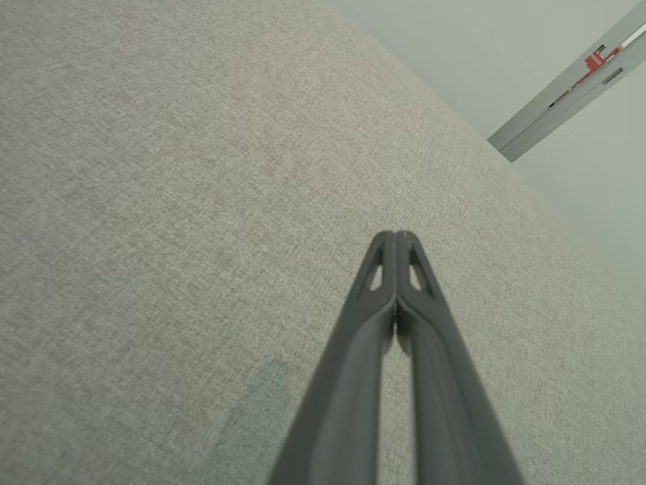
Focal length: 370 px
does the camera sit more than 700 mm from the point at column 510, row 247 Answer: no
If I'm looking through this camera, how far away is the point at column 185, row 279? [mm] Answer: Roughly 160 mm.
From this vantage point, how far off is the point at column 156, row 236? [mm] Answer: 163 mm or so.
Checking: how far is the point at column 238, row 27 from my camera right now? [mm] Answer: Close to 264 mm.
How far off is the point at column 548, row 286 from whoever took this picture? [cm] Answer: I'd say 27.9 cm.
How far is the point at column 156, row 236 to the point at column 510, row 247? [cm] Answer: I get 24.9 cm.
